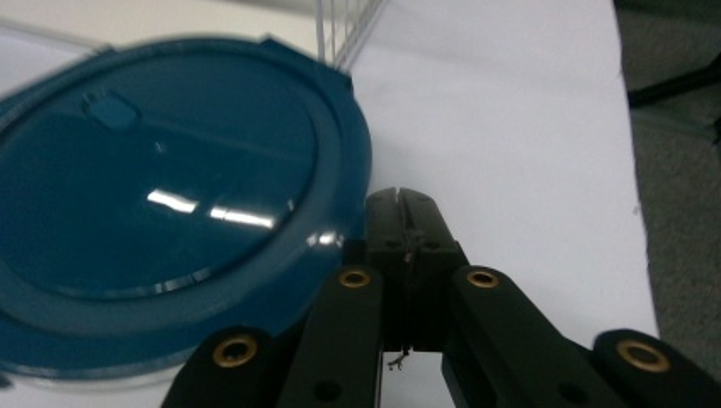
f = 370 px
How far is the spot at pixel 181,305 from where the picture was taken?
Maybe 8.4 cm.
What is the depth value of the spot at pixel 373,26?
29.7 cm.
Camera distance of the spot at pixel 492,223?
Approximately 19.8 cm.
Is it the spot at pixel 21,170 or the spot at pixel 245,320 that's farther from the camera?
The spot at pixel 21,170, by depth.
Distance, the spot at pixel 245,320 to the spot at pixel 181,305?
Around 1.5 cm, point to point.
